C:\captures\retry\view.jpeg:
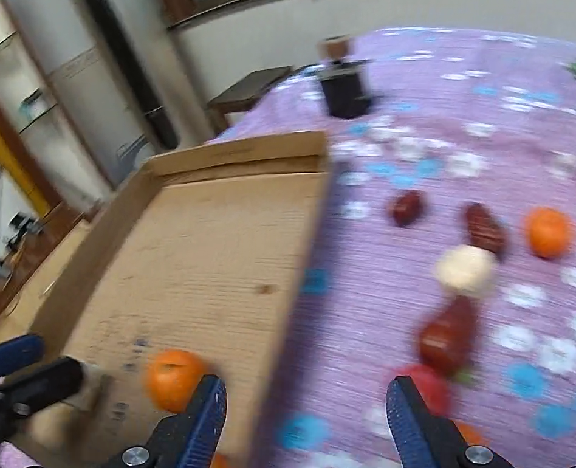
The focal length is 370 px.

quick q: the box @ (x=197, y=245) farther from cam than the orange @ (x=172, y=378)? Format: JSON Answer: {"estimate": true}
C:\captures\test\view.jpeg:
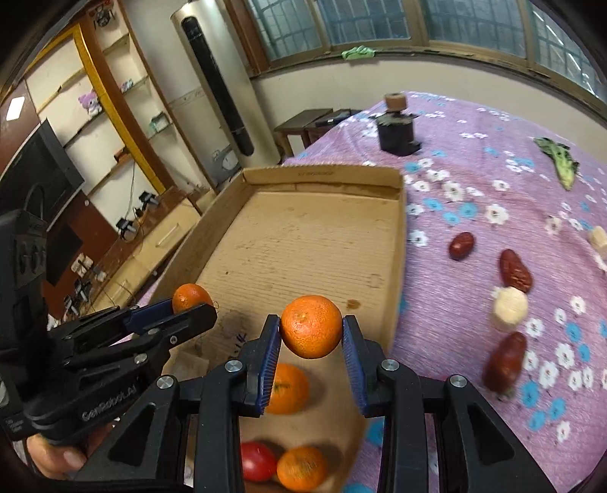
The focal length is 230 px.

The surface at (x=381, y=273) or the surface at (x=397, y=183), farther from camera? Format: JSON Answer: {"estimate": "surface at (x=397, y=183)"}
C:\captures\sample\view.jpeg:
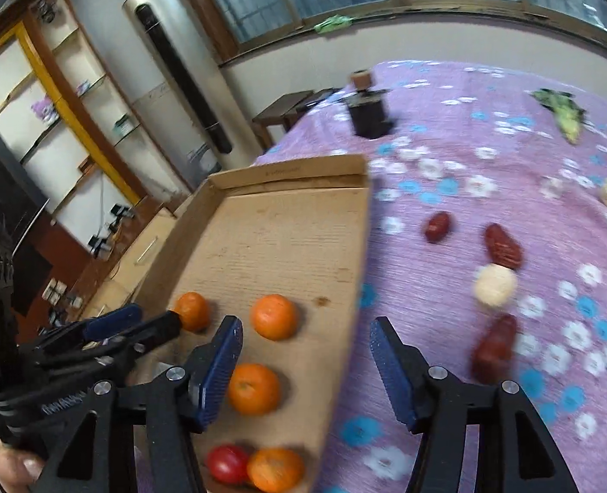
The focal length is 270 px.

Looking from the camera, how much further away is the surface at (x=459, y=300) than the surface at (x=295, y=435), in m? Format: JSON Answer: {"estimate_m": 0.022}
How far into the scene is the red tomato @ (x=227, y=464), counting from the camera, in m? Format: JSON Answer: {"estimate_m": 0.117}
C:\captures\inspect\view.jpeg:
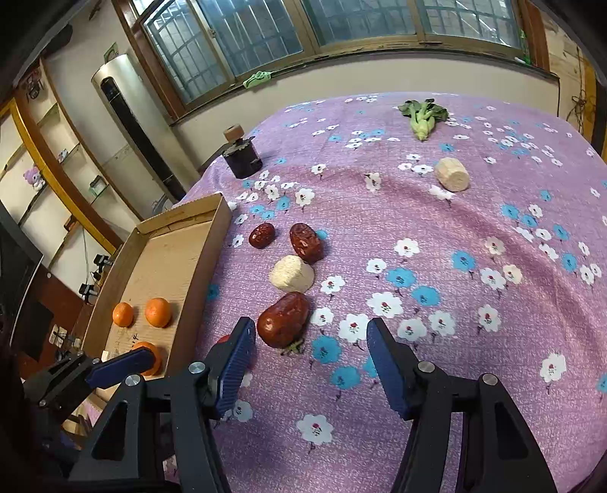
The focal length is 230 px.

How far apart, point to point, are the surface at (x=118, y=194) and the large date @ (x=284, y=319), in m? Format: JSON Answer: {"estimate_m": 2.039}
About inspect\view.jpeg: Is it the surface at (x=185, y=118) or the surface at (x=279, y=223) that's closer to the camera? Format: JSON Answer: {"estimate": "surface at (x=279, y=223)"}
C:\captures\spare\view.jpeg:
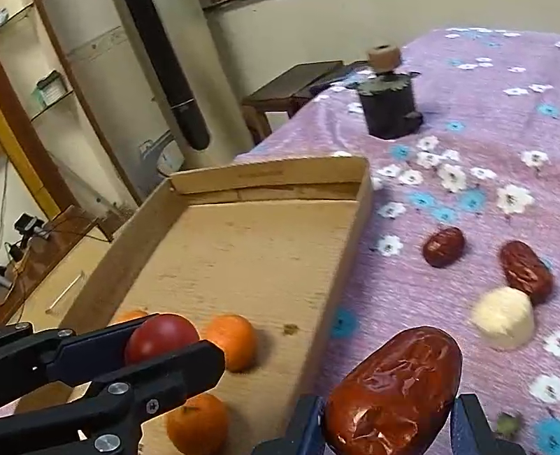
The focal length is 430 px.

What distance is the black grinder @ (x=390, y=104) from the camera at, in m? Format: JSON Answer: {"estimate_m": 0.402}
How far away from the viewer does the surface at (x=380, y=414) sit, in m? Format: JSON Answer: {"estimate_m": 0.097}
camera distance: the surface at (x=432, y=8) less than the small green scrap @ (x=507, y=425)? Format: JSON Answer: {"estimate": false}
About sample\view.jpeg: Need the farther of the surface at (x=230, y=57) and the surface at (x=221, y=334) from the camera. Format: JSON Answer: {"estimate": "surface at (x=230, y=57)"}
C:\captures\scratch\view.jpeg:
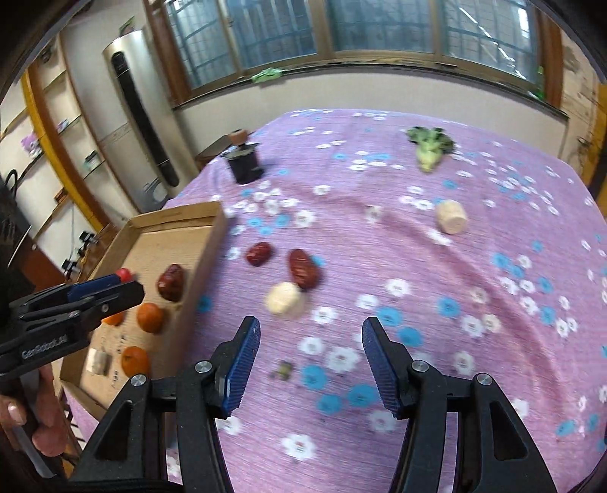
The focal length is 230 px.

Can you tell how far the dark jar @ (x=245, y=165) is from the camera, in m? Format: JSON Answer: {"estimate_m": 0.356}
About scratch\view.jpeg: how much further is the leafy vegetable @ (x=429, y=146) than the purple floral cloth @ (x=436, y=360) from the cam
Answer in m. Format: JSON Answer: {"estimate_m": 0.168}
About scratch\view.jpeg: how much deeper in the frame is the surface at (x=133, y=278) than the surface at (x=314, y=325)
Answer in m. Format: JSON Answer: {"estimate_m": 0.072}
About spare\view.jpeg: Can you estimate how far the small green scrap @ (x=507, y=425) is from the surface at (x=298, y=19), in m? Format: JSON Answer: {"estimate_m": 1.804}
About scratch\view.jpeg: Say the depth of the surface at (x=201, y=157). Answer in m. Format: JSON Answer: {"estimate_m": 1.339}
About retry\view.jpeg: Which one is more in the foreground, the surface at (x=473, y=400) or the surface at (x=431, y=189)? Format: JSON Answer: {"estimate": "surface at (x=473, y=400)"}
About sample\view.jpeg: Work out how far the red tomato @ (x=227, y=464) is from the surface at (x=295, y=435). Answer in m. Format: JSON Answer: {"estimate_m": 0.049}
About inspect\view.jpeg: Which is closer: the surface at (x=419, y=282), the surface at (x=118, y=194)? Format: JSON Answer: {"estimate": "surface at (x=419, y=282)"}
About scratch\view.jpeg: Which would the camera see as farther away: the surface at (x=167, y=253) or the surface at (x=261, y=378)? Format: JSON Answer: {"estimate": "surface at (x=167, y=253)"}
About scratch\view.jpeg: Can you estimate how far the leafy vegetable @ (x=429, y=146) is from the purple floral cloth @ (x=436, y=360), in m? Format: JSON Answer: {"estimate_m": 0.338}
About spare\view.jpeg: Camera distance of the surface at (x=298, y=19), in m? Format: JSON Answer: {"estimate_m": 1.682}
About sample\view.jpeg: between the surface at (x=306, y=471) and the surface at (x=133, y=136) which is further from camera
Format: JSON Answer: {"estimate": "surface at (x=133, y=136)"}
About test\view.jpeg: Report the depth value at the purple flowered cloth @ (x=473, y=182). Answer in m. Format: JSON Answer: {"estimate_m": 0.224}
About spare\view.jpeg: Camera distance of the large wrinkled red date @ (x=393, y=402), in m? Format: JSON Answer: {"estimate_m": 0.098}
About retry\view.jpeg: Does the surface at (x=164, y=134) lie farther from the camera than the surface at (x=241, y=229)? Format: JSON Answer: {"estimate": true}
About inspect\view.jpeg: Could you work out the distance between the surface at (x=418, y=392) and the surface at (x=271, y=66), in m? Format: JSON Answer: {"estimate_m": 1.672}
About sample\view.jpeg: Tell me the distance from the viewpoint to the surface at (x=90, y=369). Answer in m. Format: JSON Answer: {"estimate_m": 0.079}
